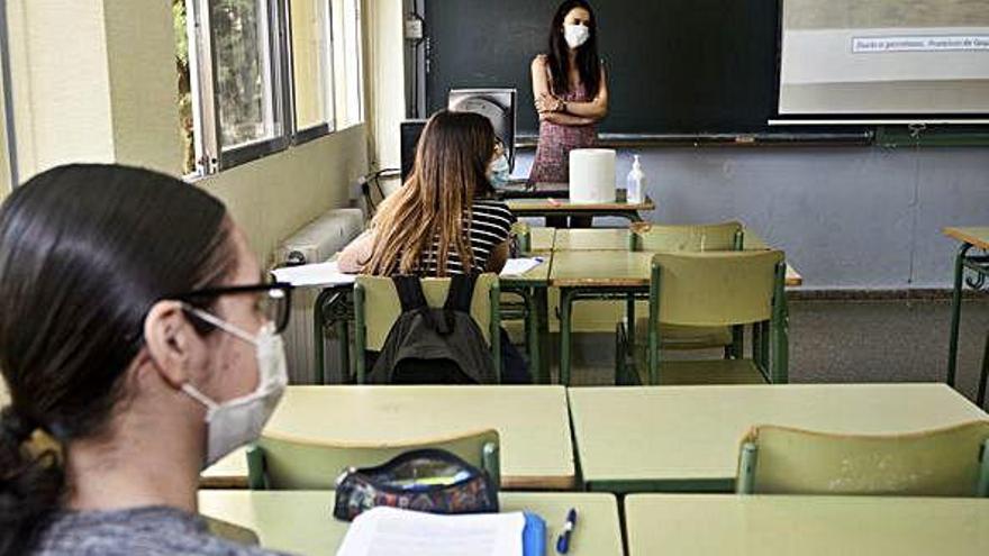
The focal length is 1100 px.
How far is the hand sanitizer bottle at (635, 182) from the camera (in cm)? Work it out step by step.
Edges: (636, 154), (635, 204)
Actual size: about 23.1 cm
Size in the image = sqrt((636 - 635)^2 + (204 - 154)^2) = 50 px
Depth = focal length * actual size / size in the image = 1100 * 23.1 / 50 = 508.2 cm
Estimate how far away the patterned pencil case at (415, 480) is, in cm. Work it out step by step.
Edges: (334, 493), (493, 483)
Actual size: about 24.7 cm
Size in the image = sqrt((493 - 334)^2 + (493 - 483)^2) = 159 px
Depth = focal length * actual size / size in the image = 1100 * 24.7 / 159 = 170.9 cm
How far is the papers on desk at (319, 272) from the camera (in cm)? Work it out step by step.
Edges: (271, 271), (355, 278)
Actual size: about 26.0 cm
Size in the image = sqrt((355 - 271)^2 + (278 - 271)^2) = 84 px
Depth = focal length * actual size / size in the image = 1100 * 26.0 / 84 = 340.5 cm
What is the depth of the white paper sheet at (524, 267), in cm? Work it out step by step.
Edges: (499, 274), (544, 259)
Actual size: about 15.7 cm
Size in the image = sqrt((544 - 499)^2 + (274 - 259)^2) = 47 px
Depth = focal length * actual size / size in the image = 1100 * 15.7 / 47 = 367.4 cm
